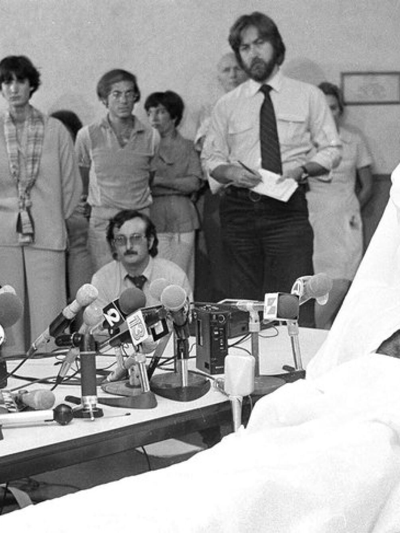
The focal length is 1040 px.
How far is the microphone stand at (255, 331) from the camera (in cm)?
268.2
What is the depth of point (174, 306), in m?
2.498
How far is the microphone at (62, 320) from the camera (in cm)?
246.1
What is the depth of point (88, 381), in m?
2.393
